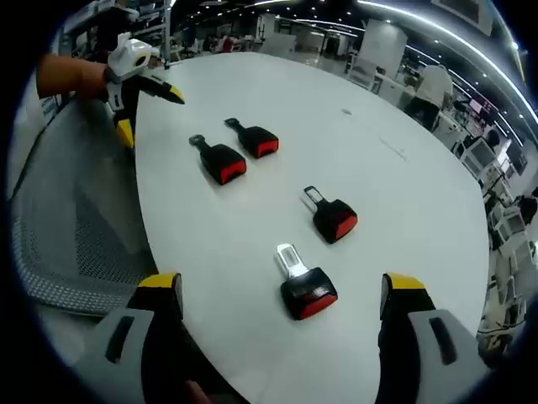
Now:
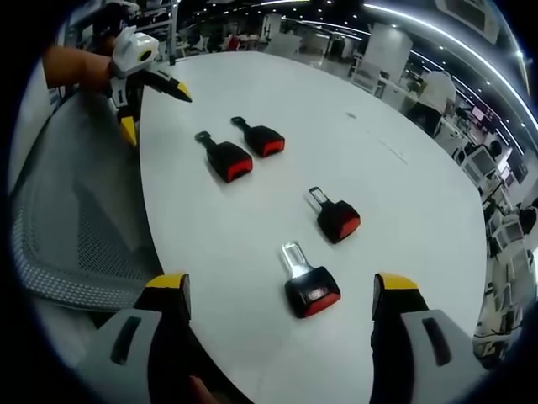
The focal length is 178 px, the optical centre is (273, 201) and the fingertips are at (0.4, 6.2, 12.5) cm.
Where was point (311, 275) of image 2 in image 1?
[307, 276]
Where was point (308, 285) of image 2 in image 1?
[304, 287]
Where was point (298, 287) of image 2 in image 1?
[293, 289]
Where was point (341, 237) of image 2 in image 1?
[338, 237]
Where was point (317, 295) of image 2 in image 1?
[313, 297]
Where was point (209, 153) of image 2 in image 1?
[203, 156]
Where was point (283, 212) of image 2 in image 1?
[278, 213]
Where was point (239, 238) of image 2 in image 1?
[234, 240]
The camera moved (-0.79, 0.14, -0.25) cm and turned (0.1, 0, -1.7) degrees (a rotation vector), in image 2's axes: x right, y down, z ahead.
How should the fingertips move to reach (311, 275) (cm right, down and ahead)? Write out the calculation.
Same point in image 1: (307, 276)
Lens distortion: small
Without the rotation = (307, 276) rotated by (-0.1, 0, 1.7) degrees = (305, 277)
Disparity in x = 305 - 311 = -6 px, too small to triangulate
Depth by eye ≈ 18.1 cm
Right of the camera ≈ 4.1 cm
Down from the camera ≈ 8.2 cm
Offset = (right, down, depth) - fingertips = (4.1, 8.2, 18.1) - (0.4, 6.2, 12.5) = (3.7, 2.0, 5.6) cm
Is that point where the fingertips would close? no
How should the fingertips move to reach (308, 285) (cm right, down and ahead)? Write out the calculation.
Same point in image 1: (304, 287)
Lens distortion: small
Without the rotation = (304, 287) rotated by (-0.1, 0, 1.7) degrees = (301, 288)
Disparity in x = 301 - 308 = -7 px, too small to triangulate
Depth by eye ≈ 17.3 cm
Right of the camera ≈ 3.8 cm
Down from the camera ≈ 9.0 cm
Offset = (right, down, depth) - fingertips = (3.8, 9.0, 17.3) - (0.4, 6.2, 12.5) = (3.4, 2.8, 4.8) cm
Is that point where the fingertips would close? no
